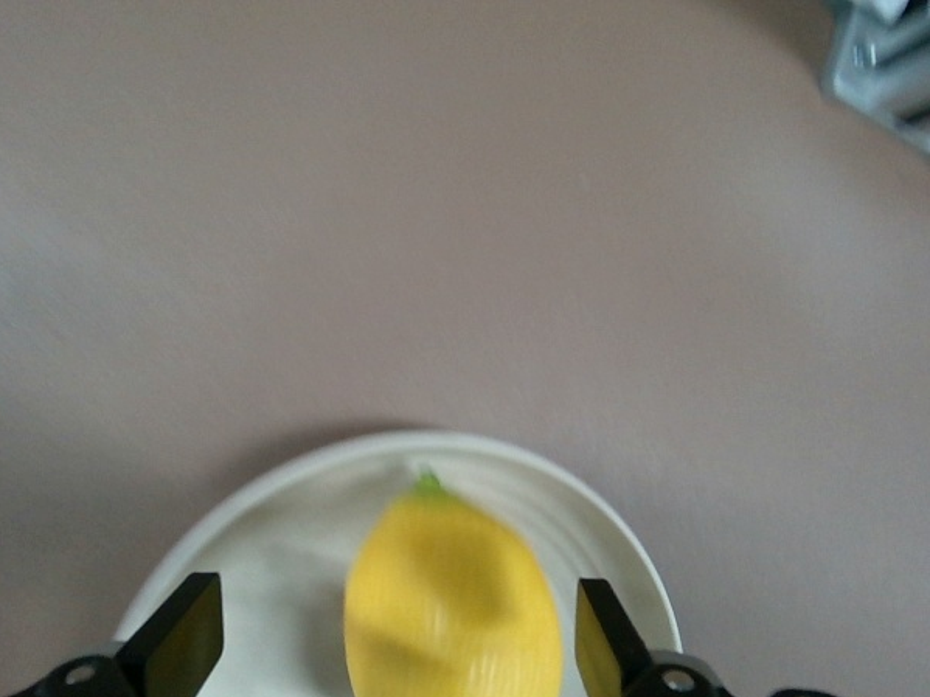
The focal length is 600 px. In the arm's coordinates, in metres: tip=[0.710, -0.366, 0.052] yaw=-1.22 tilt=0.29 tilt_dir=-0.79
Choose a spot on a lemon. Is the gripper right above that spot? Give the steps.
Lemon: pixel (452, 629)
Where the gripper would land: (400, 606)
Error right in the image ≈ 0.012 m
Error up in the image ≈ -0.004 m
Image right, in the arm's axes = (cos(yaw), sin(yaw)) = (cos(-1.22), sin(-1.22)) = (0.344, -0.939)
Image up, in the arm's axes = (-sin(yaw), cos(yaw)) = (0.939, 0.344)
Move = error right × image right + error up × image up = 0.012 × (0.344, -0.939) + (-0.004) × (0.939, 0.344) = (0.000, -0.013) m
Goal = tip + move = (0.710, -0.366) + (0.000, -0.013) = (0.710, -0.379) m
Length of the move = √(0.000² + (-0.013)²) = 0.013 m
Lined up (within 0.02 m)? 0.013 < 0.02, so yes
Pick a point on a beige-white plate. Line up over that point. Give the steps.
Beige-white plate: pixel (283, 539)
Where the gripper would land: (400, 606)
Error right in the image ≈ -0.030 m
Error up in the image ≈ 0.011 m
Image right, in the arm's axes = (cos(yaw), sin(yaw)) = (cos(-1.22), sin(-1.22)) = (0.344, -0.939)
Image up, in the arm's axes = (-sin(yaw), cos(yaw)) = (0.939, 0.344)
Move = error right × image right + error up × image up = -0.030 × (0.344, -0.939) + 0.011 × (0.939, 0.344) = (0.000, 0.032) m
Goal = tip + move = (0.710, -0.366) + (0.000, 0.032) = (0.710, -0.334) m
Length of the move = √(0.000² + 0.032²) = 0.032 m
Lined up before moving (within 0.02 m)? 0.032 ≥ 0.02, so no
